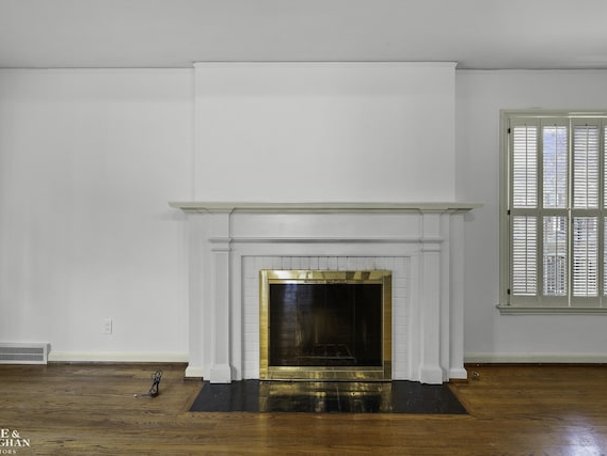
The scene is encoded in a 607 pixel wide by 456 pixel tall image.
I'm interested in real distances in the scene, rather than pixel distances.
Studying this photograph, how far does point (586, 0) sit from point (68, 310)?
4279 mm

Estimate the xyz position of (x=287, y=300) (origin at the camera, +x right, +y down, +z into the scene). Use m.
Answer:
(-0.12, 0.57, 3.55)

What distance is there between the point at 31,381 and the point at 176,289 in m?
1.25

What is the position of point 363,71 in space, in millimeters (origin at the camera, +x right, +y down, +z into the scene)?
(469, -1230, 3570)

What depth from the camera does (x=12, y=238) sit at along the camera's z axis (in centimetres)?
384

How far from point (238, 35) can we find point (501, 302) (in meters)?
2.96

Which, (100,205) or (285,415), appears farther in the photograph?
(100,205)

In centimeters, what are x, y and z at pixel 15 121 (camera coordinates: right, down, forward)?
(-242, -90, 382)

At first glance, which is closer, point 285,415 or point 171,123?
point 285,415

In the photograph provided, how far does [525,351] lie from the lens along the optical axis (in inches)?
152

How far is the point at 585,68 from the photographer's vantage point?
378 centimetres

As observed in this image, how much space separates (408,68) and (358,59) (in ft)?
1.31

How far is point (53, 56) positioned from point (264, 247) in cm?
221

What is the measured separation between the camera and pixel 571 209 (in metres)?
3.80

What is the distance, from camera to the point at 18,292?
3.84m

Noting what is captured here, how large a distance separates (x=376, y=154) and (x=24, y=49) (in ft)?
9.09

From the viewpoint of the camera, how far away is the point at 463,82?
150 inches

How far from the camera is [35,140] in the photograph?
12.5 ft

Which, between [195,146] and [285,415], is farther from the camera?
[195,146]

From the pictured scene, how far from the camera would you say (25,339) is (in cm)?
385

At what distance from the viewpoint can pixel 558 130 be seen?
3804mm
